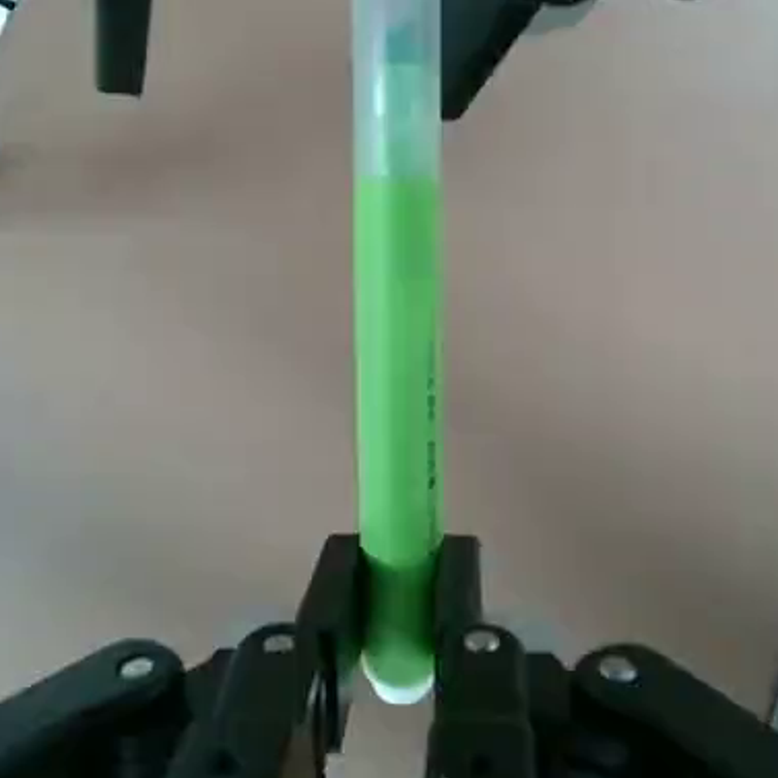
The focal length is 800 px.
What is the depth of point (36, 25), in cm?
52.3
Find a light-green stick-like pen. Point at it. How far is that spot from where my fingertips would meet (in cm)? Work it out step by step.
Where the fingertips would meet: at (404, 578), depth ≈ 15.6 cm
Light-green stick-like pen: at (397, 329), depth ≈ 13.7 cm
Ahead = object depth - fingertip depth = 13.7 - 15.6 = -1.9 cm
Right of the fingertips ≈ 0.0 cm
Down from the fingertips ≈ -4.9 cm
Straight-line distance = √(ahead² + right² + down²) = √((-1.9)² + 0.0² + (-4.9)²) = 5.3 cm
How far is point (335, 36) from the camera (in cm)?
51.5
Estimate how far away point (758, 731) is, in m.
0.090
